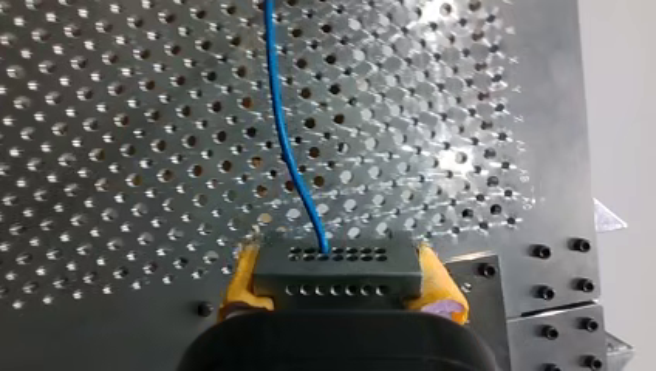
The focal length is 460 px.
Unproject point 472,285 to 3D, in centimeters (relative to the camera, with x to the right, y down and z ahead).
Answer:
(10.0, 6.1, 32.8)

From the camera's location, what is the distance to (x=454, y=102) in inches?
12.64

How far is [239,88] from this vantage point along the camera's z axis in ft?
1.010

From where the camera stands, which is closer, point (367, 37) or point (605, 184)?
point (367, 37)

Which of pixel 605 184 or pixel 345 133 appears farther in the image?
pixel 605 184

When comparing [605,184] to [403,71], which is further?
[605,184]

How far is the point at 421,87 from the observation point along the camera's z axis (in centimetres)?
31.5

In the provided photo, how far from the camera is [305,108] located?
0.312 meters

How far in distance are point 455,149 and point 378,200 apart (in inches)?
2.51

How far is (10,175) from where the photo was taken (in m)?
0.304

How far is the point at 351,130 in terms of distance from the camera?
31.8cm

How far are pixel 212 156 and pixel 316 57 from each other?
9.5 cm

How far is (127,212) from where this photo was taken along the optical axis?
31.2 centimetres

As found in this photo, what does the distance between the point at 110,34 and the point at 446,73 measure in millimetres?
221

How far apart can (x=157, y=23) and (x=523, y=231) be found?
285 mm

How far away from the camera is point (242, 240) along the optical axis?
0.319 metres

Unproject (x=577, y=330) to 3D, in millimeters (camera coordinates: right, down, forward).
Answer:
(181, 96, 342)

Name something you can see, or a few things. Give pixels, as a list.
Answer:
- connector (338, 268)
